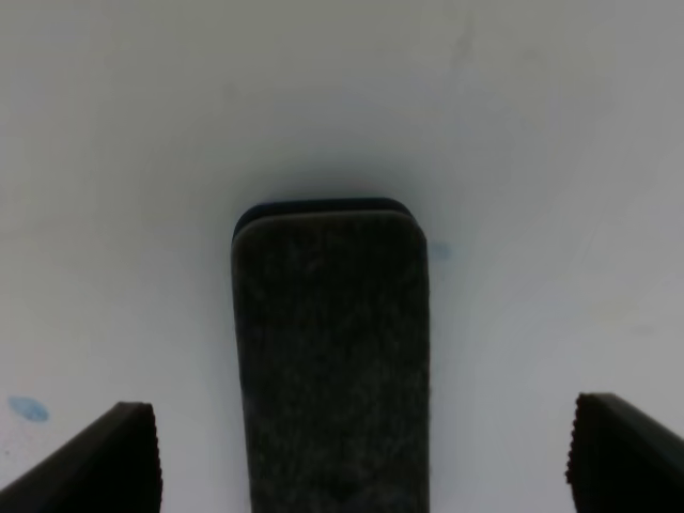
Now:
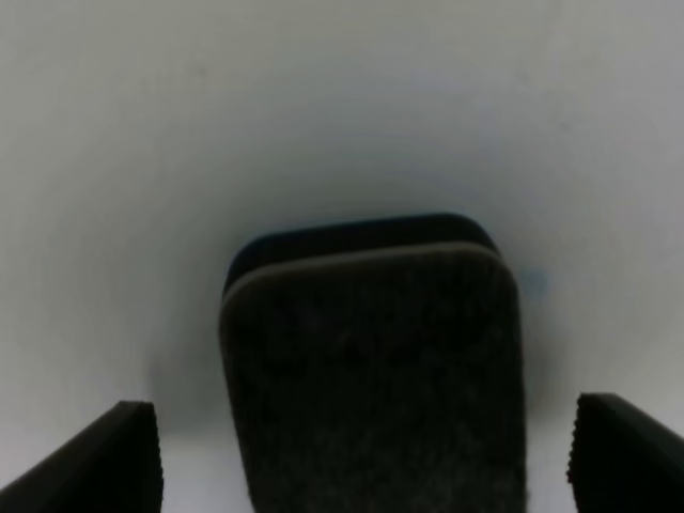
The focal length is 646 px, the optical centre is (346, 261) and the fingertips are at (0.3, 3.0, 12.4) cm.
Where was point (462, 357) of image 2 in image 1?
[389, 285]
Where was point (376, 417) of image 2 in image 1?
[330, 324]
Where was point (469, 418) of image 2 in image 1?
[391, 329]
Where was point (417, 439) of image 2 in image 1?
[356, 342]
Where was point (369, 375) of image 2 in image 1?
[327, 292]
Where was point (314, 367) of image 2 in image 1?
[292, 284]
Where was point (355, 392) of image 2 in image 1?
[317, 304]
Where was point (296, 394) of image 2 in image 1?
[279, 304]
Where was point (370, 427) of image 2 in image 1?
[326, 330]
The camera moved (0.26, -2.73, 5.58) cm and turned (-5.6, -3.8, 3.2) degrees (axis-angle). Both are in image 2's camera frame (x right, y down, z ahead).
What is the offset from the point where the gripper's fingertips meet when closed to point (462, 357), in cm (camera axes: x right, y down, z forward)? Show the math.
Same point in image 1: (389, 285)
Lens distortion: small
Corrected for the turn = (389, 285) rotated by (5.6, 3.8, -3.2) degrees = (432, 218)
Disparity in y = 218 − 357 = -139 px
Pixels from centre = 218 − 261 = -43 px
Depth = (focal length × move down − pixels from centre × move ahead) / disparity = (646 × (-2.73) − (-43) × 5.58) / (-139) = (-1763.58 − (-239.94)) / (-139) = -1523.64 / (-139) = 11.0 cm
Right of the camera = (x − centre x) × depth / focal length = (462 − 346) × 11.0 / 646 = 2.0 cm
Down from the camera = (y − centre y) × depth / focal length = (357 − 261) × 11.0 / 646 = 1.6 cm
Offset = (right, down, depth) − fingertips = (2.0, 1.6, 11.0) − (0.3, 3.0, 12.4) = (1.7, -1.4, -1.4) cm
Would the fingertips close on that exact spot? no
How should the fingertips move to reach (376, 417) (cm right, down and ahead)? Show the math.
Same point in image 1: (330, 324)
Lens distortion: small
Corrected for the turn = (330, 324) rotated by (5.6, 3.8, -3.2) degrees = (375, 260)
Disparity in y = 260 − 417 = -157 px
Pixels from centre = 260 − 261 = -1 px
Depth = (focal length × move down − pixels from centre × move ahead) / disparity = (646 × (-2.73) − (-1) × 5.58) / (-157) = (-1763.58 − (-5.58)) / (-157) = -1758 / (-157) = 11.2 cm
Right of the camera = (x − centre x) × depth / focal length = (376 − 346) × 11.2 / 646 = 0.5 cm
Down from the camera = (y − centre y) × depth / focal length = (417 − 261) × 11.2 / 646 = 2.7 cm
Offset = (right, down, depth) − fingertips = (0.5, 2.7, 11.2) − (0.3, 3.0, 12.4) = (0.2, -0.3, -1.2) cm
Would the fingertips close on that exact spot? yes
